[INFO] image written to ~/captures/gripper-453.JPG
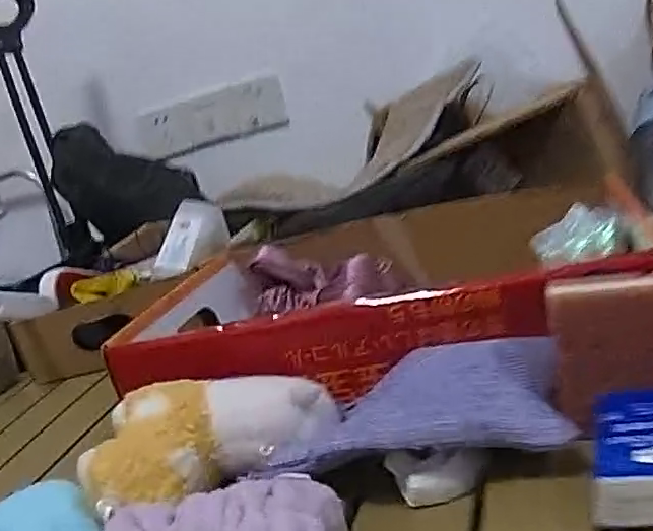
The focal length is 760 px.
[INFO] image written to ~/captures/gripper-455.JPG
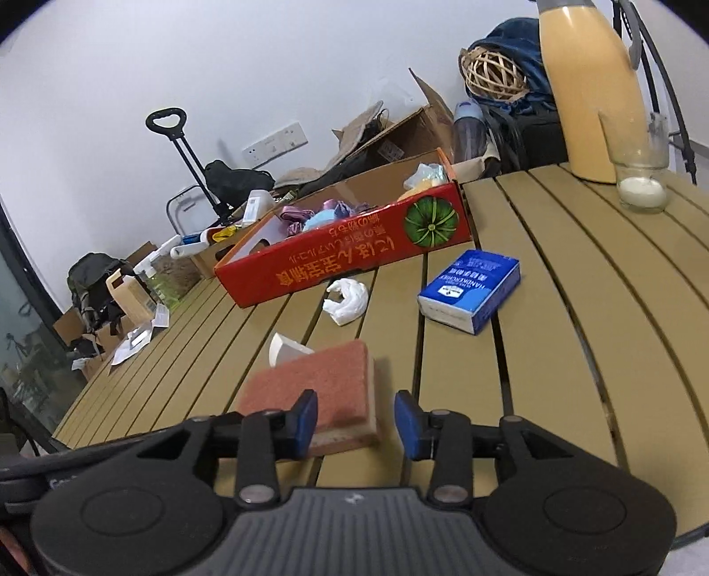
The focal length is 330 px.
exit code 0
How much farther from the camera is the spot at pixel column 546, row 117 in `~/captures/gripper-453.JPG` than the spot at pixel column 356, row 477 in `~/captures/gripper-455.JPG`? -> 573 millimeters
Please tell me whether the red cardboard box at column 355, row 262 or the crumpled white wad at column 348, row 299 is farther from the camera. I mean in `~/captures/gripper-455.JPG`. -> The red cardboard box
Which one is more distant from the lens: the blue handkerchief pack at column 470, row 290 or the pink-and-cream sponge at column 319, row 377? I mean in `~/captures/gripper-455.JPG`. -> The blue handkerchief pack
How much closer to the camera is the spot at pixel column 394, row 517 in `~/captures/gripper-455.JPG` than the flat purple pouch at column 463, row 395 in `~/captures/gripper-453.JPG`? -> 270 millimeters
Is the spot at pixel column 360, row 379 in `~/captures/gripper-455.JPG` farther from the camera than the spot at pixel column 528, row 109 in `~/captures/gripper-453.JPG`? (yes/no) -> No
